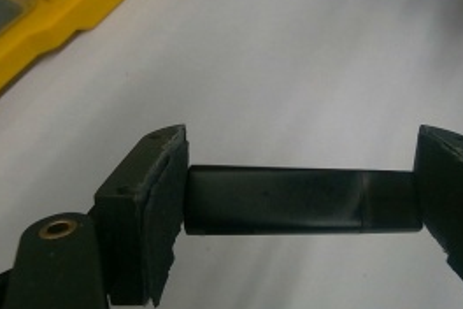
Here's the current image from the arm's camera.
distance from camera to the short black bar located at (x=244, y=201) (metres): 0.08
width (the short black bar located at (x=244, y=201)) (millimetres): 14
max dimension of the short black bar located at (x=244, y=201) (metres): 0.05
